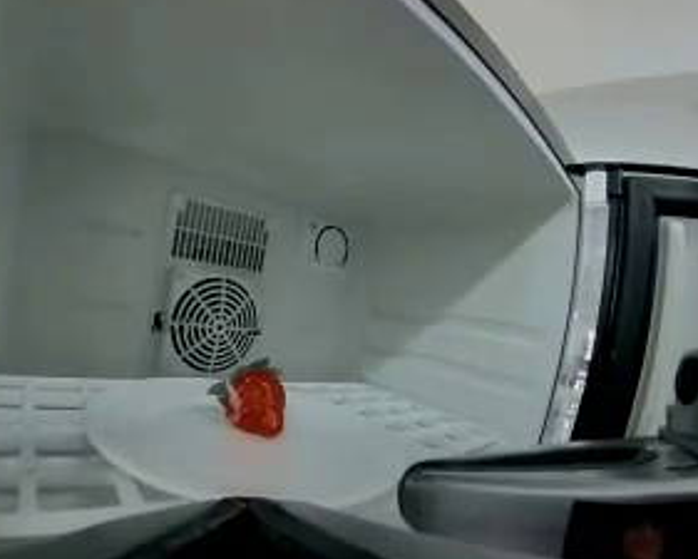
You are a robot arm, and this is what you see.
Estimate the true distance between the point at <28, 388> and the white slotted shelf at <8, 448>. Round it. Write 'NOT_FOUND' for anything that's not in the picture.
0.08 m
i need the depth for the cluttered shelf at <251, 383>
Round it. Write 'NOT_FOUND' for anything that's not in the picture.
NOT_FOUND
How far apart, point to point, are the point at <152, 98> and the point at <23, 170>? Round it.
0.10 m
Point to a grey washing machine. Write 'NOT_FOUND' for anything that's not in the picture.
NOT_FOUND
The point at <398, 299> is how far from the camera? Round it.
0.38 m
